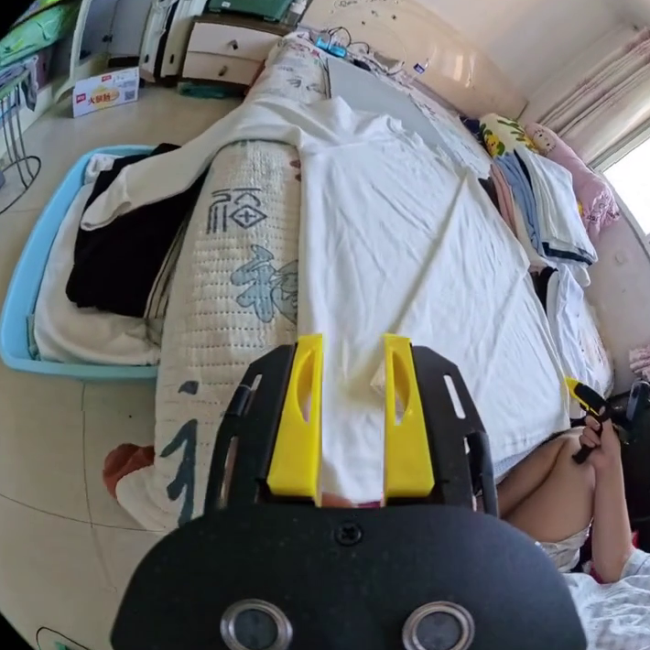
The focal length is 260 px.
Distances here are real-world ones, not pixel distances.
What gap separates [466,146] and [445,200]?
120.1cm

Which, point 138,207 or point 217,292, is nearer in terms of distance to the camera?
point 217,292

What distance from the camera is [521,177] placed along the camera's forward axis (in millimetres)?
685

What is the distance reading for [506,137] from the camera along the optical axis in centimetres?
140.0

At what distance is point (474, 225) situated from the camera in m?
0.555

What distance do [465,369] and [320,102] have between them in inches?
28.71

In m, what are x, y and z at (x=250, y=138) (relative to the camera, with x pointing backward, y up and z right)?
(-0.396, 0.344, -0.147)

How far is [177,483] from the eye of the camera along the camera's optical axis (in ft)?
0.582

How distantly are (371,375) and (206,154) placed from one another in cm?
50.7

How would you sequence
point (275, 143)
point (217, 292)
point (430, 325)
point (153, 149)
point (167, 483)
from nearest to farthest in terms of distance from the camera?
point (167, 483) → point (217, 292) → point (430, 325) → point (275, 143) → point (153, 149)

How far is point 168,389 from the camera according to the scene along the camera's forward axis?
226 millimetres

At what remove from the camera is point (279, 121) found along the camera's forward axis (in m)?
0.462

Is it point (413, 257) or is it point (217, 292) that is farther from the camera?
point (413, 257)

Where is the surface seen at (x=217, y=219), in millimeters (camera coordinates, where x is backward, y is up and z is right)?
(-307, 138, -143)

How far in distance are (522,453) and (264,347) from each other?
44.9 cm

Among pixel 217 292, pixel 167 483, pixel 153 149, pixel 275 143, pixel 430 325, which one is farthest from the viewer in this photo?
pixel 153 149

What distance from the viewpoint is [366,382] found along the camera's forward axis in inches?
9.63

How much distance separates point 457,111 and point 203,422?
3111 millimetres

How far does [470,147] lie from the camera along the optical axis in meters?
1.241

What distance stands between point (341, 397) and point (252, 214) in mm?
252

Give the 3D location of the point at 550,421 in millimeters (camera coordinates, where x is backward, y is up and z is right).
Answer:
(-378, -204, 467)

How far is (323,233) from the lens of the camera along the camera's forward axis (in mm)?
318

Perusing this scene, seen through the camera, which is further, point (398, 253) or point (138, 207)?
point (138, 207)
